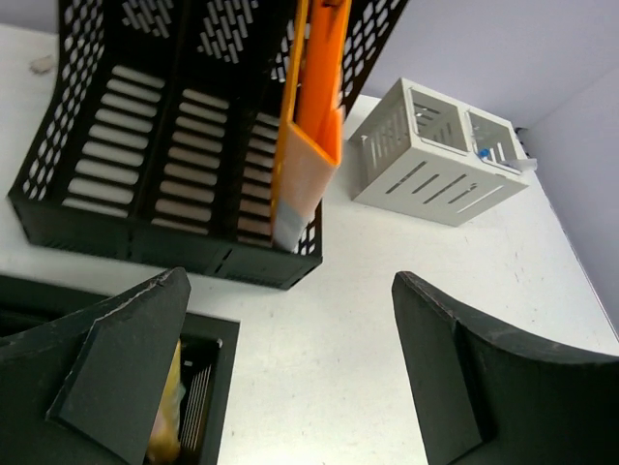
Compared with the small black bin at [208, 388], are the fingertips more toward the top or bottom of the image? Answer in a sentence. The fingertips are nearer the top of the image than the small black bin at [208, 388].
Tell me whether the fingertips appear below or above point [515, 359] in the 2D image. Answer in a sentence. The fingertips appear above point [515, 359] in the 2D image.
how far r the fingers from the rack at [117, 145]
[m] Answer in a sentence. I estimate 0.346 m.
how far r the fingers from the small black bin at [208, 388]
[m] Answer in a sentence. I estimate 0.131 m.
